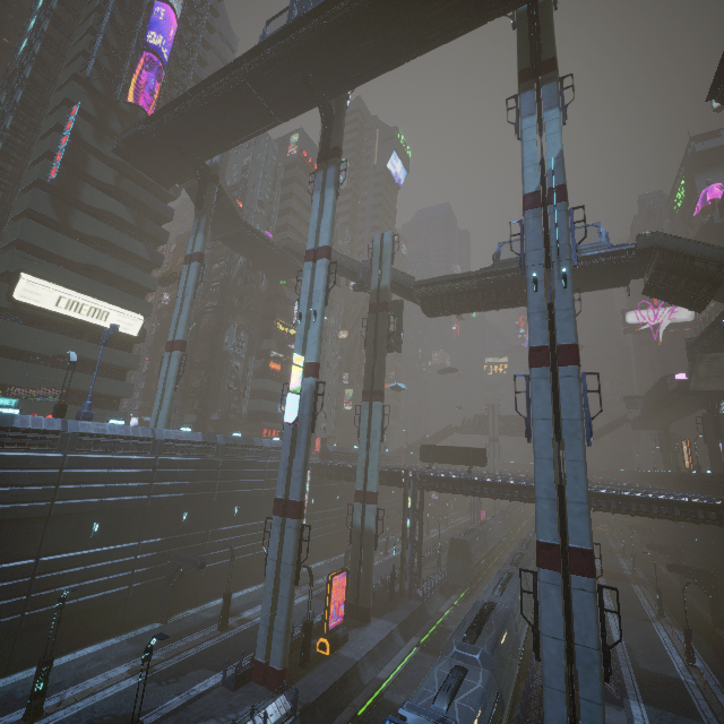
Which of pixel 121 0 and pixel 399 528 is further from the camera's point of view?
pixel 399 528

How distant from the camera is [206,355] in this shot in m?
50.0

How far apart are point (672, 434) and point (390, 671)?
223 ft

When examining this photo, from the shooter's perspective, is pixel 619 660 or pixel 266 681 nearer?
pixel 266 681

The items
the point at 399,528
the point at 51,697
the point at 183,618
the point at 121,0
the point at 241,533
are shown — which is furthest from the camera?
the point at 399,528

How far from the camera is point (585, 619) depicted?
1465 centimetres

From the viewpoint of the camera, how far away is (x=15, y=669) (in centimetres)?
2036

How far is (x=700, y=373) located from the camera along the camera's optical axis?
40688 mm

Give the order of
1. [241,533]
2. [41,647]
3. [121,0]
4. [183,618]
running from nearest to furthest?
[41,647], [183,618], [241,533], [121,0]

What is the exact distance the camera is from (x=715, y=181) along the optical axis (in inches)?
2997

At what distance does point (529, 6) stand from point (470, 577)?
48577 mm

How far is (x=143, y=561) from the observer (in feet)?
86.8

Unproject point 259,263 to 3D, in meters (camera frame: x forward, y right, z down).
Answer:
(50.91, -14.40, -13.92)

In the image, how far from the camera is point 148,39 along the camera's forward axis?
4134 centimetres

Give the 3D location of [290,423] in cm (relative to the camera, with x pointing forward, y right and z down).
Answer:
(2331, -463, 397)

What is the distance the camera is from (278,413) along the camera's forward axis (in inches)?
2112

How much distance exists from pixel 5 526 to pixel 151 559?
9.64 m

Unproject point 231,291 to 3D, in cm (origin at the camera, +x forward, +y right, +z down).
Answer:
(5094, -1839, -995)

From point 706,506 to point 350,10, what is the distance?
140 feet

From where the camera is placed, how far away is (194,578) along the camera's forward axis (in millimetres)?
29906

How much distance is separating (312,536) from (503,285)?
35779 millimetres

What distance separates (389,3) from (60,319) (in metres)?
35.9

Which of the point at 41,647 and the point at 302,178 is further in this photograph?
the point at 302,178
